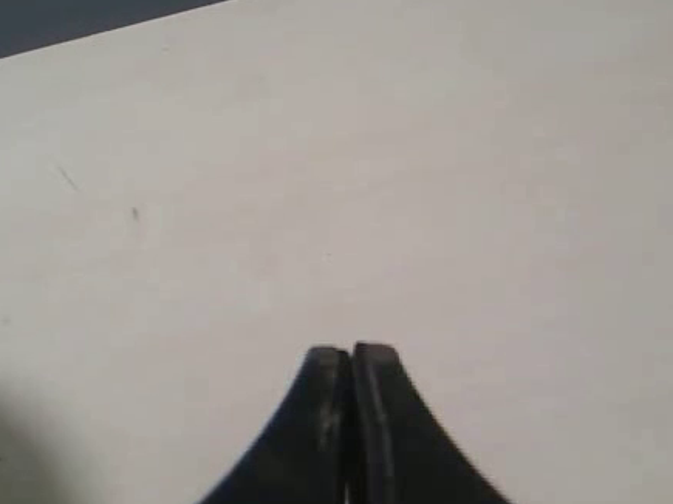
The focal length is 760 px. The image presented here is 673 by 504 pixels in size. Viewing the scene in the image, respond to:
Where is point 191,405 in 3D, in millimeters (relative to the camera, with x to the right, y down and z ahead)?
(-65, 69, 351)

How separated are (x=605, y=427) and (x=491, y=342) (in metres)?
0.058

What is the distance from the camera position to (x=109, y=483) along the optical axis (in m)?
0.338

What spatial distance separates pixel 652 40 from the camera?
0.429 m

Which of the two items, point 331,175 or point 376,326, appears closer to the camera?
point 376,326

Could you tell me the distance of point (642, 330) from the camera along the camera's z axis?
332mm

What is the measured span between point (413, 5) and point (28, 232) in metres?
0.271

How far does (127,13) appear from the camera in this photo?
2.626 feet

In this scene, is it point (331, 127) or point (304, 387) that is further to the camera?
point (331, 127)

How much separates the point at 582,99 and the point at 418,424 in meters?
0.360

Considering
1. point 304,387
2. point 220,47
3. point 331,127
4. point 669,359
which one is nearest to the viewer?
point 304,387

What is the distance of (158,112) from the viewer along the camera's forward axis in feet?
1.532

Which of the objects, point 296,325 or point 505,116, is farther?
point 505,116

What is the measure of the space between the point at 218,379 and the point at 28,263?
137 mm

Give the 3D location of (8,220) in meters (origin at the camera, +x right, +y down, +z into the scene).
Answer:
(-0.185, -0.018, 0.437)

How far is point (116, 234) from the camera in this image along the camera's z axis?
0.417m

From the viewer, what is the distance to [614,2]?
17.80 inches

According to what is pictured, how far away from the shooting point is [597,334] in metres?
0.335

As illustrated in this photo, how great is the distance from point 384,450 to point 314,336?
273 millimetres

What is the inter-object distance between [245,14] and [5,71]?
0.546 ft

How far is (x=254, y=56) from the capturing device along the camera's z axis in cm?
48.2

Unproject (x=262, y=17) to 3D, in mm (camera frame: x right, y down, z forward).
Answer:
(-50, -157, 503)

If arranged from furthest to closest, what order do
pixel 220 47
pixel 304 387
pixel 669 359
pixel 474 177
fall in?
1. pixel 220 47
2. pixel 474 177
3. pixel 669 359
4. pixel 304 387
